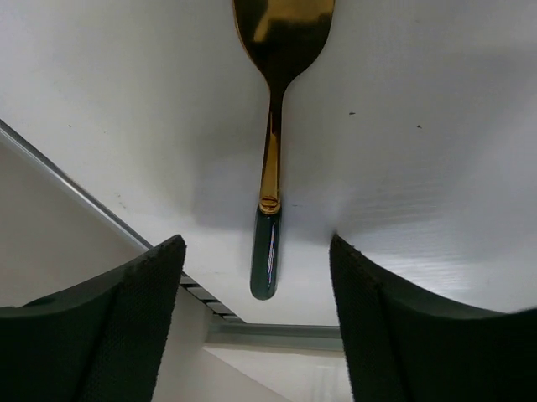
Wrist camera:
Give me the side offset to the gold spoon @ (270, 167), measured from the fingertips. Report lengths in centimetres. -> Right by 0.7 cm
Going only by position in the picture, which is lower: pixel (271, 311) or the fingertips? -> Pixel (271, 311)
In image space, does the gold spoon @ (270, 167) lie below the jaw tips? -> No
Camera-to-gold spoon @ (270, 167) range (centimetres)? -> Around 11.6 cm
